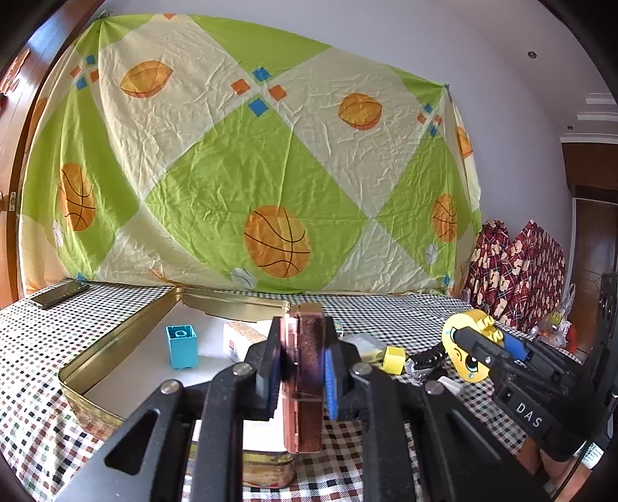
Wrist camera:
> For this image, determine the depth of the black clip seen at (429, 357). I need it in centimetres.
24.4
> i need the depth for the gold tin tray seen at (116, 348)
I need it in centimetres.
18.6
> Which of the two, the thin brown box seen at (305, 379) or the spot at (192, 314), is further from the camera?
spot at (192, 314)
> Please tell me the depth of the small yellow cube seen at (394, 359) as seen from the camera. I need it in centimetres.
27.1
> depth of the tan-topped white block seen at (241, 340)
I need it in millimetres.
249
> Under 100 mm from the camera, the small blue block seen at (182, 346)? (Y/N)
N
